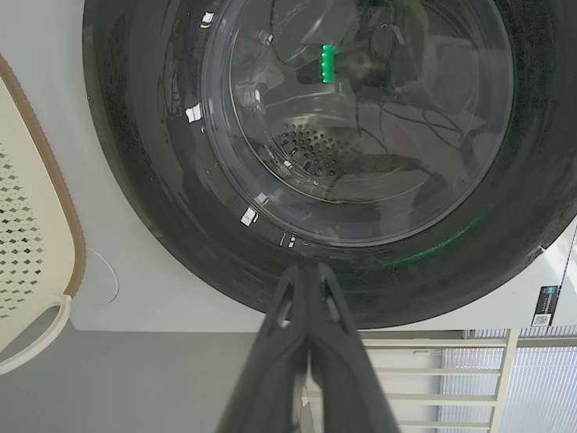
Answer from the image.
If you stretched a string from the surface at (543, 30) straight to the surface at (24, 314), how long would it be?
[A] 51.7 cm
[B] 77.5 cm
A
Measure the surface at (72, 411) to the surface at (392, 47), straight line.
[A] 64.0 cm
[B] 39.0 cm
A
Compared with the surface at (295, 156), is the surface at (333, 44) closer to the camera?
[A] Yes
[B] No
A
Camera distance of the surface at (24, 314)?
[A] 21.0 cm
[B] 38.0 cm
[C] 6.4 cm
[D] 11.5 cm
B
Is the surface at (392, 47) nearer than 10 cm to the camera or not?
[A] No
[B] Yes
A
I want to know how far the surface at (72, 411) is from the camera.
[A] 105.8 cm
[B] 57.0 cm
B
